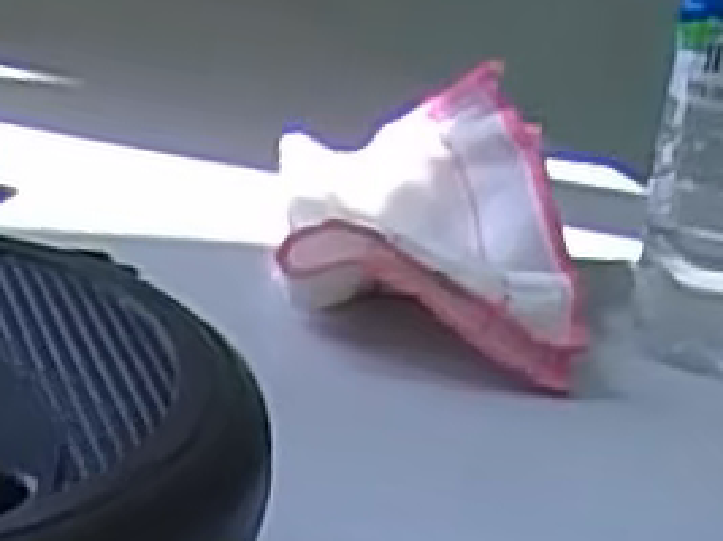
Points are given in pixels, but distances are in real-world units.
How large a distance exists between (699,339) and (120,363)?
334 millimetres

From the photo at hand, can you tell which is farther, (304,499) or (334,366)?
(334,366)

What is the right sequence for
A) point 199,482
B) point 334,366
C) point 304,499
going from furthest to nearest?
point 334,366
point 304,499
point 199,482

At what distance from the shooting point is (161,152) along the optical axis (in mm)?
866

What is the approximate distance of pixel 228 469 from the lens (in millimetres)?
408

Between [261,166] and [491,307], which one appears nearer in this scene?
[491,307]

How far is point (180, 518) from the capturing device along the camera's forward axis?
386 mm

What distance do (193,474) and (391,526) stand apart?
0.597ft

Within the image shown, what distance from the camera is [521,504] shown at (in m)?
0.577

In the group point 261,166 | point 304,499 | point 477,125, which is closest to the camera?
point 304,499

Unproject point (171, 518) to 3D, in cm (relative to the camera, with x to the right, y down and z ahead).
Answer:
(-4.2, 5.5, 38.4)

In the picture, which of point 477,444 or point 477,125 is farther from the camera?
point 477,125

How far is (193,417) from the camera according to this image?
1.327ft

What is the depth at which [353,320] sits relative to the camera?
0.685 meters

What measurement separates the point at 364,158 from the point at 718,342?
195 millimetres

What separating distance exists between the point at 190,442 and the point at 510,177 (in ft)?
1.244

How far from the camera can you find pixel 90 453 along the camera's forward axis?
39.3 centimetres

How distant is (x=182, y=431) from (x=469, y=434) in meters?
0.235

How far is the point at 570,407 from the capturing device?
64.1 centimetres

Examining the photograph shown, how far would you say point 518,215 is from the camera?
756 mm

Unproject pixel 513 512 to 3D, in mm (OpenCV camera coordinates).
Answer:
(50, 80, 574)

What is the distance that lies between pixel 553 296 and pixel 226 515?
32.9cm

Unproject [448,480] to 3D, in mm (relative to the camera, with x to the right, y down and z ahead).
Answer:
(29, 71, 588)
